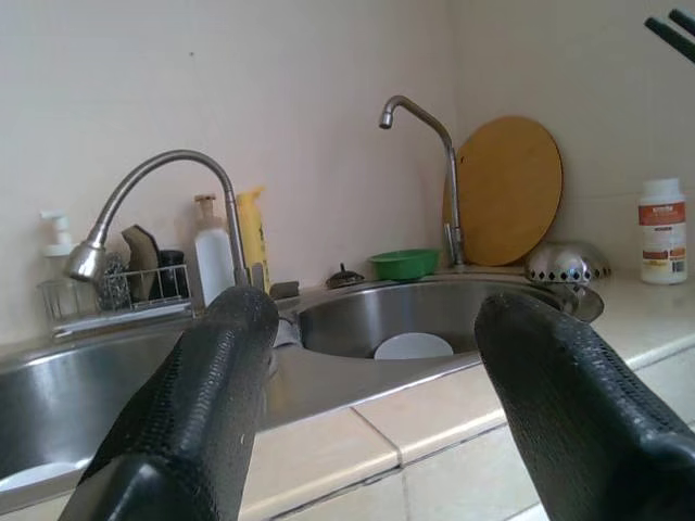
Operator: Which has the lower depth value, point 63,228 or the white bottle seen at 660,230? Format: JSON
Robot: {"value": "white bottle seen at 660,230"}
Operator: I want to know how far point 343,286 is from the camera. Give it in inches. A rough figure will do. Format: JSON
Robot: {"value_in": 33}
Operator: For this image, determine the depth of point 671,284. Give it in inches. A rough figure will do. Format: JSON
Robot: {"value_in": 22}
